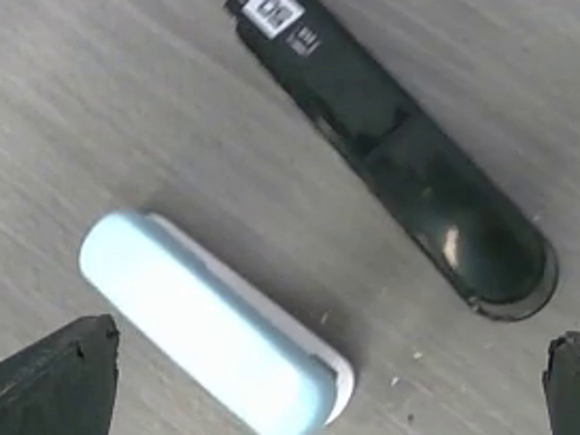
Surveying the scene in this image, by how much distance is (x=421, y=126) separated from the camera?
0.818 feet

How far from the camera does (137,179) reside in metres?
0.328

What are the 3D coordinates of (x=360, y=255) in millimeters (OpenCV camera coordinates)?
(26, 14, 307)

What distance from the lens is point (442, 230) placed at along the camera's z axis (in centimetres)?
23.8

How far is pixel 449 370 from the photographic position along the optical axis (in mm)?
298

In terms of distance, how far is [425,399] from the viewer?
300 millimetres

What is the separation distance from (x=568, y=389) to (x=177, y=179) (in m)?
0.216

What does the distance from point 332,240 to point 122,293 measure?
7.9 cm

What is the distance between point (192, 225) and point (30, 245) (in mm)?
68

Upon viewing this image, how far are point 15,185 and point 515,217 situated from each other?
0.668ft

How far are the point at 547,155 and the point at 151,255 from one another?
14.3 cm

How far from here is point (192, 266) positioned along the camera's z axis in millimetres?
280

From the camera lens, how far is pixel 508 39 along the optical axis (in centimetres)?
29.8

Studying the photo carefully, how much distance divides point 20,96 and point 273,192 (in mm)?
111

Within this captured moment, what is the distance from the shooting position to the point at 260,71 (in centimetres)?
31.9

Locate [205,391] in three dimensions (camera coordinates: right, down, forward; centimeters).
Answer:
(-3.2, 6.7, 31.9)

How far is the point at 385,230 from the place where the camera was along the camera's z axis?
305mm

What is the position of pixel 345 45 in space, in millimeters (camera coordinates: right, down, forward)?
(18, -55, 267)
